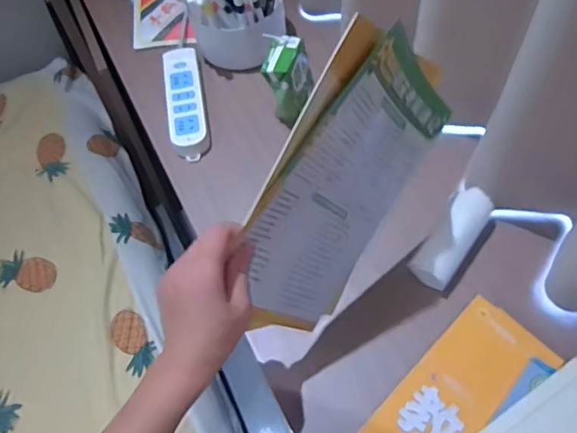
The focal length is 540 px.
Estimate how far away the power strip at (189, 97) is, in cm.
79.7
